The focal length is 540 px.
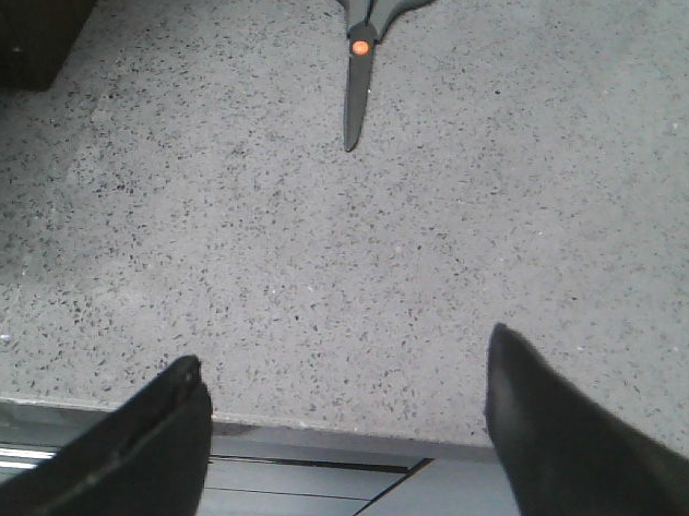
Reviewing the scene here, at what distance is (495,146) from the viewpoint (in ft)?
1.05

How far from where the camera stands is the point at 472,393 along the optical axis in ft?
0.80

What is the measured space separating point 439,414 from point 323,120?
0.18 metres

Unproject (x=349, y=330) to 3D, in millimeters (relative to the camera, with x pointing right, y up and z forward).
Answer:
(3, -34, 253)

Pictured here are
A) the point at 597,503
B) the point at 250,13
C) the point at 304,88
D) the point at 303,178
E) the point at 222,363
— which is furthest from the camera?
the point at 250,13

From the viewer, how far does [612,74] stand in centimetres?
36.2

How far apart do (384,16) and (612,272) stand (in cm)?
21.4

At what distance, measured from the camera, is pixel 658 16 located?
400 millimetres

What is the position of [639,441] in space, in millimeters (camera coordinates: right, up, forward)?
(41, -26, 77)

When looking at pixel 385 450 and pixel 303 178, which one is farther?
pixel 303 178

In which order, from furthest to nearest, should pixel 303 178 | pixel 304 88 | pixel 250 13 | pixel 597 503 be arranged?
pixel 250 13 > pixel 304 88 > pixel 303 178 > pixel 597 503

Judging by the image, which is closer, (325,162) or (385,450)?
(385,450)

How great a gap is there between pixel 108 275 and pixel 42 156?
0.273 ft

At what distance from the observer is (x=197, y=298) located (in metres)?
0.25

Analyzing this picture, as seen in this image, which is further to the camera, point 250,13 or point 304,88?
point 250,13

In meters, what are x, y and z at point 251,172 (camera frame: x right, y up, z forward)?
(-0.051, 0.046, 0.292)

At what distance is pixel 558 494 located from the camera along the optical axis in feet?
0.28

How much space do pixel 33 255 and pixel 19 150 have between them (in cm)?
6.7

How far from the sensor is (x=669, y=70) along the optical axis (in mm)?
370

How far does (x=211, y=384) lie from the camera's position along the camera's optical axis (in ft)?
0.77

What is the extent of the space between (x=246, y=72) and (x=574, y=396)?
0.957ft

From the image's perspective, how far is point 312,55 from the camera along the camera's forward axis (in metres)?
0.34

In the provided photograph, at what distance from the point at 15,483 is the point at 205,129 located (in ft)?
0.84
